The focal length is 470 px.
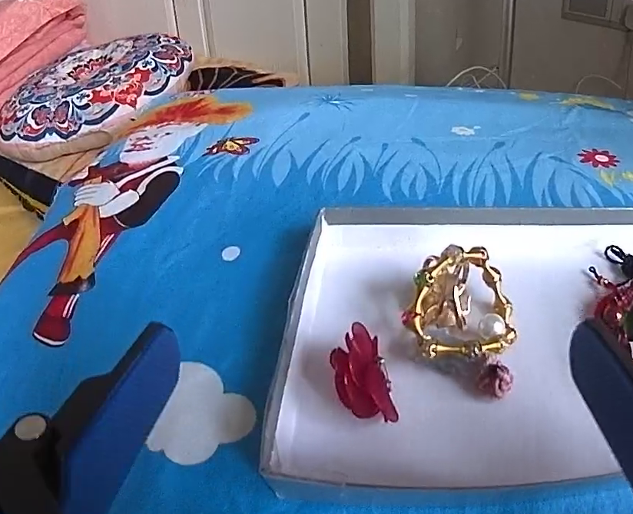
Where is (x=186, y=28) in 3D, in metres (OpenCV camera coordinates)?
(-0.299, -0.487, 0.927)

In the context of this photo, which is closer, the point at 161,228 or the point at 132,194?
the point at 161,228

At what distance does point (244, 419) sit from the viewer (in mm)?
228

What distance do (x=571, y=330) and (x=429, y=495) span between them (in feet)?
0.426

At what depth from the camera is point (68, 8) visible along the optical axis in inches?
37.09

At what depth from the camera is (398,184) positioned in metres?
0.361

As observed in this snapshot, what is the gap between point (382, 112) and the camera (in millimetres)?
442

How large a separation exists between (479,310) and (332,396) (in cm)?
9.6

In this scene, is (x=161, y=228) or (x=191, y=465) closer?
(x=191, y=465)

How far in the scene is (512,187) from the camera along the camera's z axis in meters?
0.344

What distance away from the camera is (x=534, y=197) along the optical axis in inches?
13.08

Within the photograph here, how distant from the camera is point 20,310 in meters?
0.295

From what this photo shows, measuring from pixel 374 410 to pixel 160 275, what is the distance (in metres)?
0.177

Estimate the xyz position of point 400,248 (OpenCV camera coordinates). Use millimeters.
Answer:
(52, -5, 294)

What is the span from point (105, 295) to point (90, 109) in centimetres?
43.1

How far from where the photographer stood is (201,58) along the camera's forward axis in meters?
0.948

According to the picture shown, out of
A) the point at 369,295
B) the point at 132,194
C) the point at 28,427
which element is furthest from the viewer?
the point at 132,194
